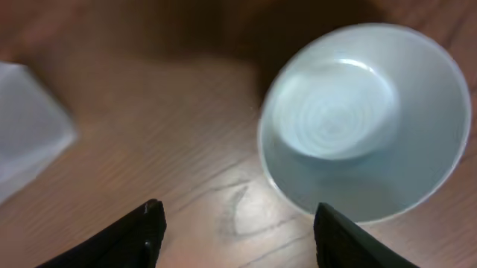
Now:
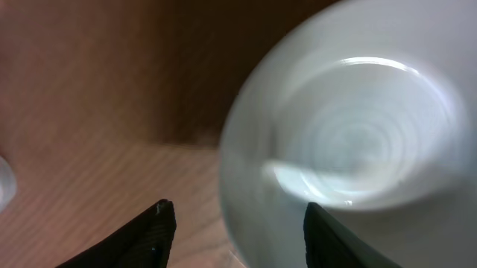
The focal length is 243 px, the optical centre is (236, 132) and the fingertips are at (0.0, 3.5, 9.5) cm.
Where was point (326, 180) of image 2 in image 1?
[313, 140]
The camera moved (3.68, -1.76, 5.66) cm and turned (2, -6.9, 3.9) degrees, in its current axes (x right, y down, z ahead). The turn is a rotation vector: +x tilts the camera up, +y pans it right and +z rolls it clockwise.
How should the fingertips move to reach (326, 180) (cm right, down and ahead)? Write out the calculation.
Match in image 1: (313, 140)
Lens distortion: small
Corrected for the turn = (313, 140) rotated by (-2, 6.9, -3.9) degrees = (347, 143)
Parallax in y = 143 - 180 = -37 px
Pixels from centre = 143 - 132 = 11 px
Depth = (focal length * move down - pixels from centre * move ahead) / parallax = (243 * (-1.76) - 11 * 5.66) / (-37) = (-427.68 - 62.26) / (-37) = -489.94 / (-37) = 13.2 cm
Right of the camera = (x - centre x) * depth / focal length = (326 - 236) * 13.2 / 243 = 4.9 cm
Down from the camera = (y - centre y) * depth / focal length = (180 - 132) * 13.2 / 243 = 2.6 cm
Offset = (right, down, depth) - fingertips = (4.9, 2.6, 13.2) - (0.0, 3.5, 9.5) = (4.9, -0.9, 3.7) cm
Would closing now pinch that exact spot? no
